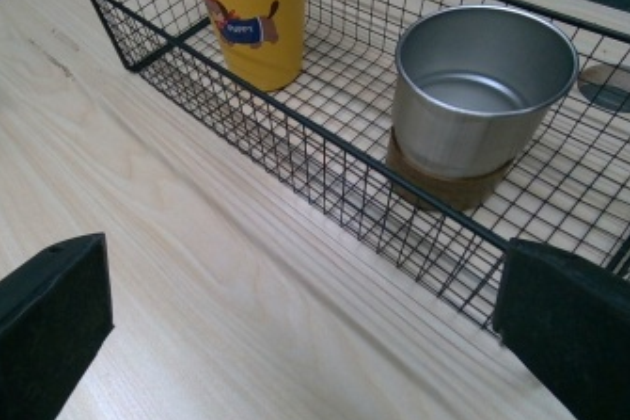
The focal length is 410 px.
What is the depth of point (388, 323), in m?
0.215
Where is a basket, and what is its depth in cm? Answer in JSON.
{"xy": [572, 202], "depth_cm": 23.6}
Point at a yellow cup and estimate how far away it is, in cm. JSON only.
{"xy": [256, 17], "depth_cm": 25.9}
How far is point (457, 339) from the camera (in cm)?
20.6
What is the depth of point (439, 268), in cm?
22.5
